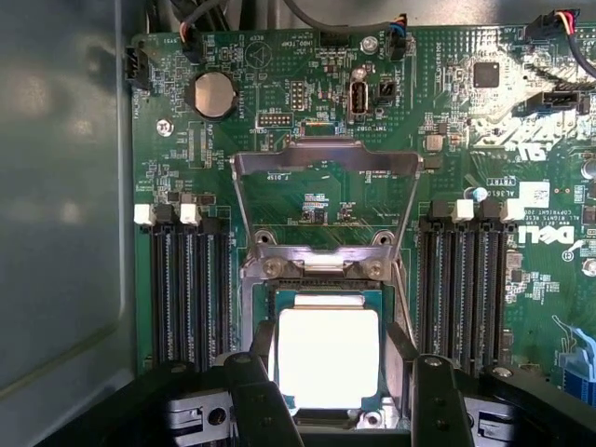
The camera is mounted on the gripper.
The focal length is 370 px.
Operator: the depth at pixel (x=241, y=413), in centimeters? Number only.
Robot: 7.9
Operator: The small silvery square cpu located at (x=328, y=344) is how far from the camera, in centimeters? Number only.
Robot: 14.1
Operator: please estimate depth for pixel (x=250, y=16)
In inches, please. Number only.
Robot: 7.1
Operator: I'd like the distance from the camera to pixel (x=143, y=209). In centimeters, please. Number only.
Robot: 15.5
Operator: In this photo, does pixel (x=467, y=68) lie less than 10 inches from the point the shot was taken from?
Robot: yes
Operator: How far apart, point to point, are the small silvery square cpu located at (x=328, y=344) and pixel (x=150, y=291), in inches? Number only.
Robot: 3.4
